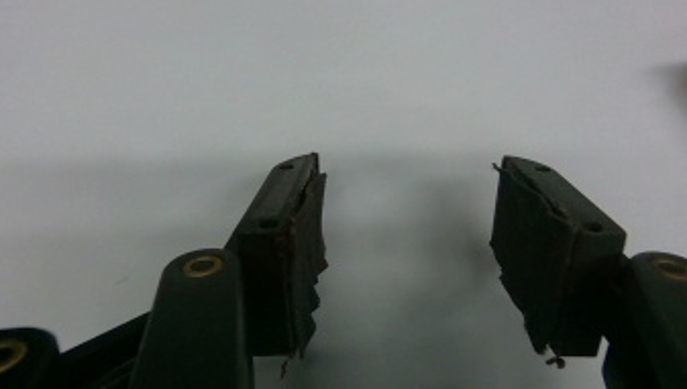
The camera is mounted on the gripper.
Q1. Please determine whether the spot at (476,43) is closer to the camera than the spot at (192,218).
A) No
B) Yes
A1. A

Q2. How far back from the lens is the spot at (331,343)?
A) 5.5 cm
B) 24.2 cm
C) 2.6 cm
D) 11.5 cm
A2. D

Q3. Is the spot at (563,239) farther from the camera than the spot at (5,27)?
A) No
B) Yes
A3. A

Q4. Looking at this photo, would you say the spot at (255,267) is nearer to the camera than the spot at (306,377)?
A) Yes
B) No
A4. A

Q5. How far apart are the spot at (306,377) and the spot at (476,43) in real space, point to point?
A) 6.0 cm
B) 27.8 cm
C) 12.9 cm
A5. C

